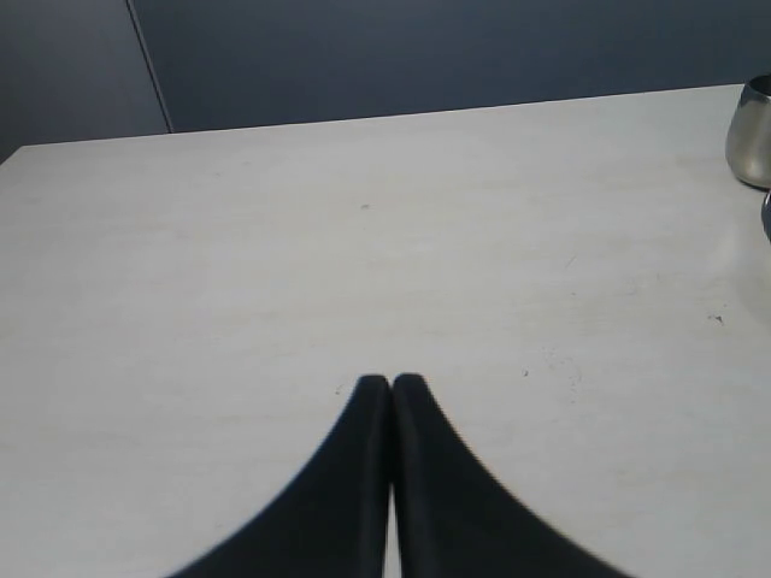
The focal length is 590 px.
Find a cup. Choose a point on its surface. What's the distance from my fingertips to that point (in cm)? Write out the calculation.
Where the fingertips would meet: pixel (391, 420), depth ≈ 12.0 cm
Cup: pixel (752, 133), depth ≈ 48.9 cm
Ahead = object depth − fingertip depth = 48.9 − 12.0 = 36.9 cm
Right of the fingertips ≈ 30.0 cm
Down from the fingertips ≈ -13.7 cm
Total distance = √(ahead² + right² + down²) = √(36.9² + 30.0² + (-13.7)²) = 49.5 cm
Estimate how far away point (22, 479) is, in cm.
32.4
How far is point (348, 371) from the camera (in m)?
0.37
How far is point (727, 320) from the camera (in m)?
0.38
